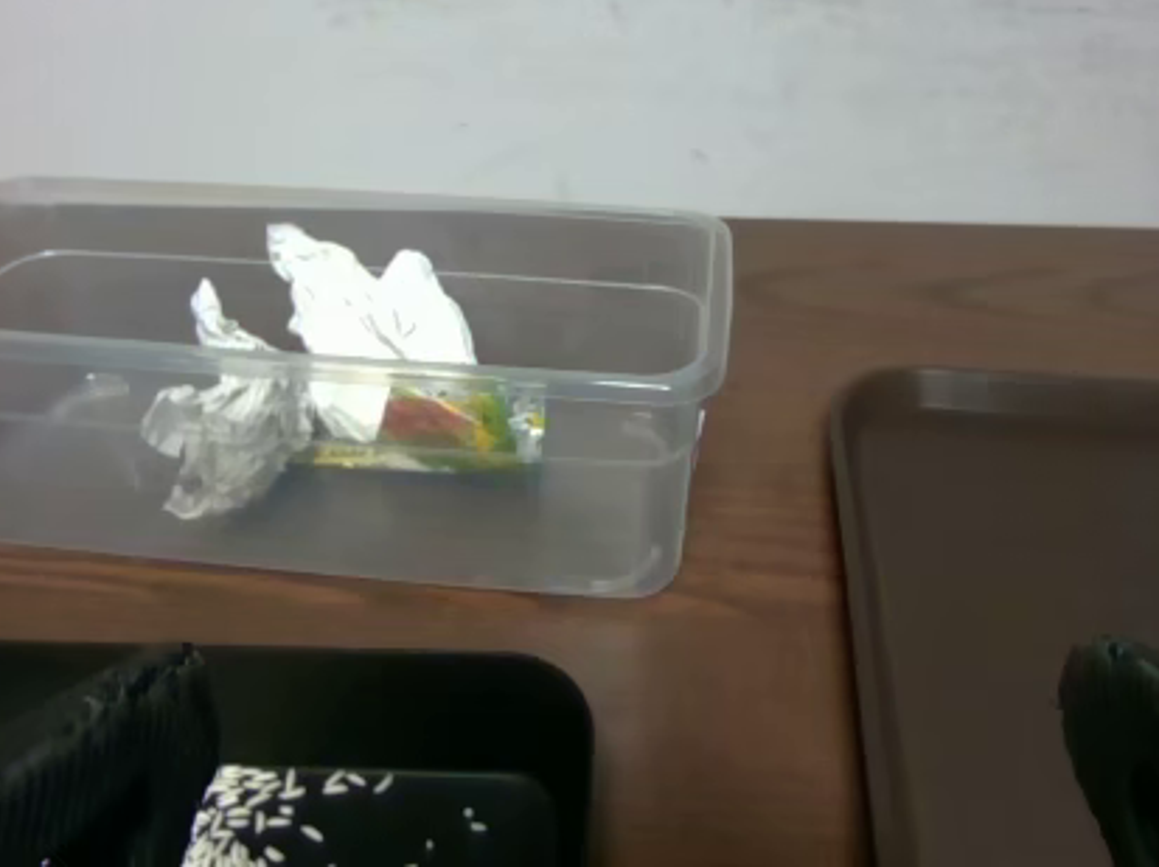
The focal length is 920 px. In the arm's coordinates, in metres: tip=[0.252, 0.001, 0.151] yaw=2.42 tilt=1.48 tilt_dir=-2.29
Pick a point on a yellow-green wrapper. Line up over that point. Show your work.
Yellow-green wrapper: pixel (456, 422)
Where the gripper would land: below the picture
Gap right in the picture ≈ -0.053 m
Gap up in the picture ≈ 0.168 m
Picture right, in the arm's axes = (cos(yaw), sin(yaw)) = (cos(2.42), sin(2.42)) = (-0.751, 0.661)
Picture up, in the arm's axes = (-sin(yaw), cos(yaw)) = (-0.661, -0.751)
Move = gap right × picture right + gap up × picture up = -0.053 × (-0.751, 0.661) + 0.168 × (-0.661, -0.751) = (-0.071, -0.161) m
Goal = tip + move = (0.252, 0.001) + (-0.071, -0.161) = (0.181, -0.160) m
Distance to move = √((-0.071)² + (-0.161)²) = 0.176 m
Lined up to begin with (within 0.02 m)? 0.176 ≥ 0.02, so no
